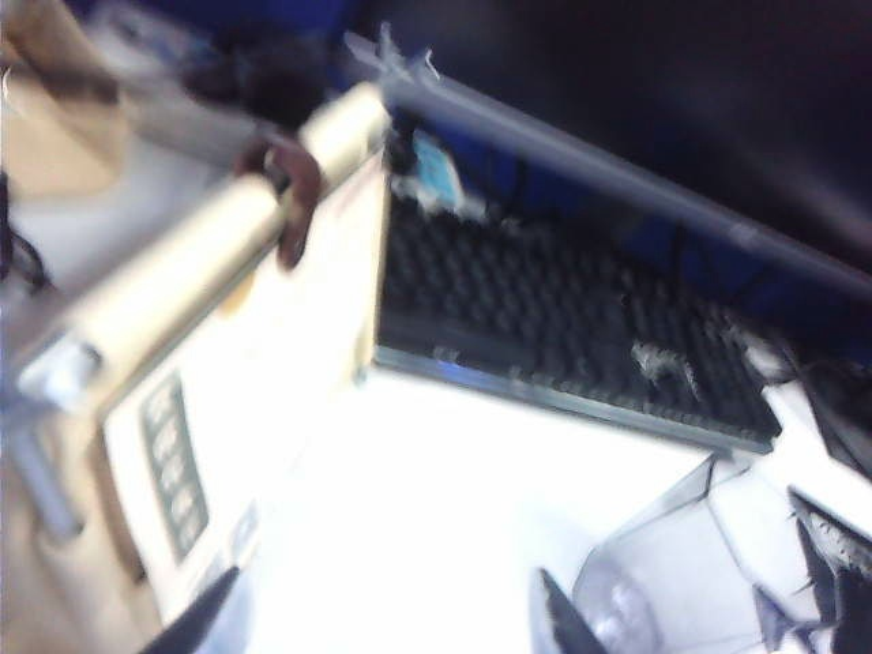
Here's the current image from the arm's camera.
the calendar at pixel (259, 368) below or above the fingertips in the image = above
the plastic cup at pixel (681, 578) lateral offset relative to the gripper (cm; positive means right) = 11
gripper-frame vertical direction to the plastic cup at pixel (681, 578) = down
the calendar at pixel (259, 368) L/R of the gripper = left
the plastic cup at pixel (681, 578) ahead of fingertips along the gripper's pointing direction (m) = 0.12
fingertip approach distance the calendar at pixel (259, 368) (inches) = 4
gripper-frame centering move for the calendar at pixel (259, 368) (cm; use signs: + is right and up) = (-5, -2)
